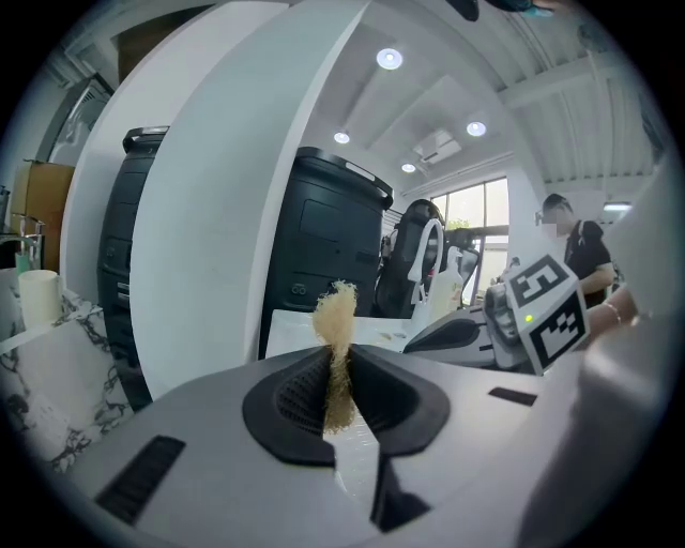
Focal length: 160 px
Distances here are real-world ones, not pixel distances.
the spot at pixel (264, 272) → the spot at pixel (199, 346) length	21 cm
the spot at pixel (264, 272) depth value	36 cm
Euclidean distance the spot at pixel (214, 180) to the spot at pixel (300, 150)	39 cm
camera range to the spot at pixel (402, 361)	8 cm
